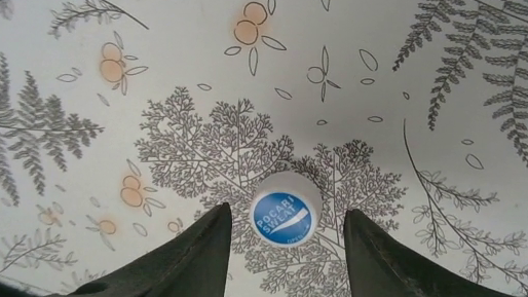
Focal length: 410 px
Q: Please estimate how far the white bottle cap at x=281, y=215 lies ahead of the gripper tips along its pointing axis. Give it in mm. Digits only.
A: 8
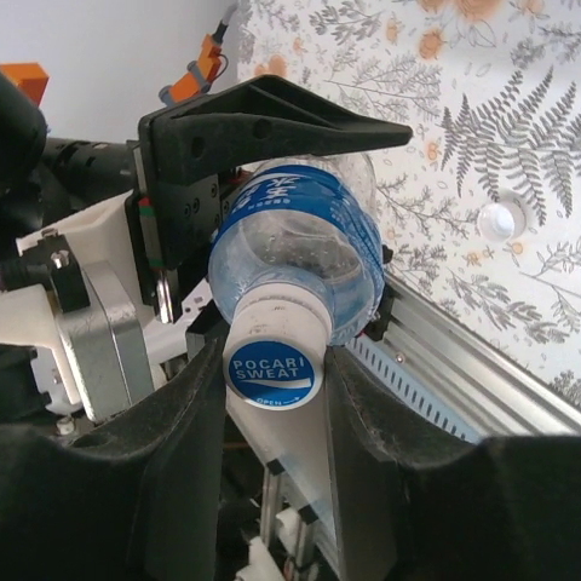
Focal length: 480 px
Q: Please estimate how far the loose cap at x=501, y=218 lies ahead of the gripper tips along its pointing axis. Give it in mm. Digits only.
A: 192
